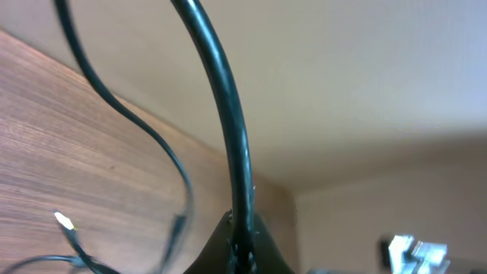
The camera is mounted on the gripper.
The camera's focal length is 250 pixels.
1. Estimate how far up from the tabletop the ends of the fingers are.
16 inches
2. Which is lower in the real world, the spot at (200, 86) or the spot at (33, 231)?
the spot at (33, 231)
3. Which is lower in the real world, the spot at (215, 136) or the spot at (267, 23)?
the spot at (215, 136)
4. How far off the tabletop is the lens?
18 inches
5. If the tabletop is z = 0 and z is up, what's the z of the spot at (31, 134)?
0 inches
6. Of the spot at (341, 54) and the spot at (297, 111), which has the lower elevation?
the spot at (297, 111)
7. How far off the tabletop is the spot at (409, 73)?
20 inches
